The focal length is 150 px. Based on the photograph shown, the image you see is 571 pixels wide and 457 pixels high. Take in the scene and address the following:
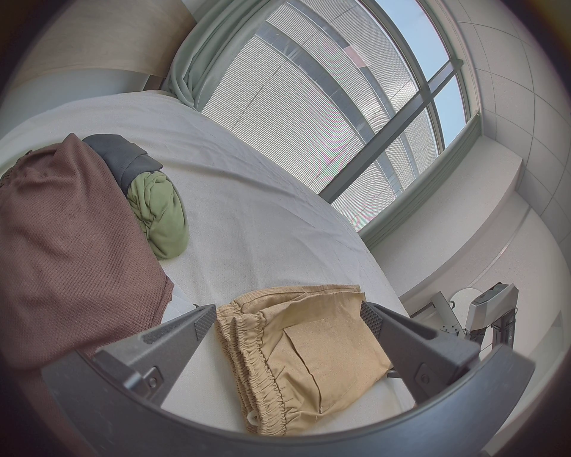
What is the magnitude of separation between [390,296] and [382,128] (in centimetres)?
146.4

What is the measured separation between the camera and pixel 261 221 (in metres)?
0.39

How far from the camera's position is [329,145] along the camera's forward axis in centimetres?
120.2

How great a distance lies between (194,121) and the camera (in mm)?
559

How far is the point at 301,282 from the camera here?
0.33m

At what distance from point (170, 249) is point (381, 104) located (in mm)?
1741

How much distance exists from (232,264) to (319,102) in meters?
1.27

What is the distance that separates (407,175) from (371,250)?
1101 millimetres

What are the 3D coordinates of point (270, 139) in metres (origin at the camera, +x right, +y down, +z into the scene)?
(-0.106, -0.681, 1.072)

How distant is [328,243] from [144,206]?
1.944ft

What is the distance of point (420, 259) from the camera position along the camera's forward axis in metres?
1.50

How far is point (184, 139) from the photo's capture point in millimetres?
384

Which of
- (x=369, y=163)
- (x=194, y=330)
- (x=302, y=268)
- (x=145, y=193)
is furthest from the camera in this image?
(x=369, y=163)

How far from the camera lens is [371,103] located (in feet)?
3.27

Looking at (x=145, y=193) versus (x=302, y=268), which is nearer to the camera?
(x=145, y=193)

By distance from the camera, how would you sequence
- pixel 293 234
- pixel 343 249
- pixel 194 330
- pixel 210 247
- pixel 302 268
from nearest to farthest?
1. pixel 194 330
2. pixel 210 247
3. pixel 302 268
4. pixel 293 234
5. pixel 343 249

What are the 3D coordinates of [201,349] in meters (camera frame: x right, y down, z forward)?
(-0.090, 0.131, 0.127)

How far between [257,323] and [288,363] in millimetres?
64

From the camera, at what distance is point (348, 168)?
1.38 metres

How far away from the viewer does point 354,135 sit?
1.18m

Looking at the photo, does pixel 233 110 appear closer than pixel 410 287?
Yes

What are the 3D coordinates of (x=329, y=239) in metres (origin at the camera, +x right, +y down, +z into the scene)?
(0.193, 0.048, 0.656)

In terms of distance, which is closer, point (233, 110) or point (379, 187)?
point (233, 110)
